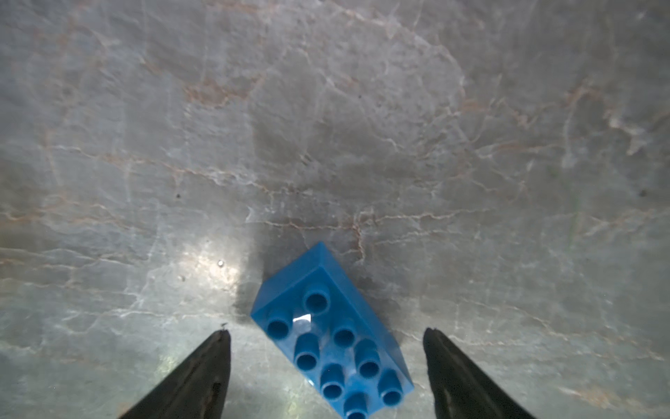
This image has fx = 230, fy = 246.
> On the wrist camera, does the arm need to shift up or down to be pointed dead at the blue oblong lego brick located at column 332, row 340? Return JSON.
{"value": "up"}
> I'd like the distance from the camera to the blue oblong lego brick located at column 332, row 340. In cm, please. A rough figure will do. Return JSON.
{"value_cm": 8}
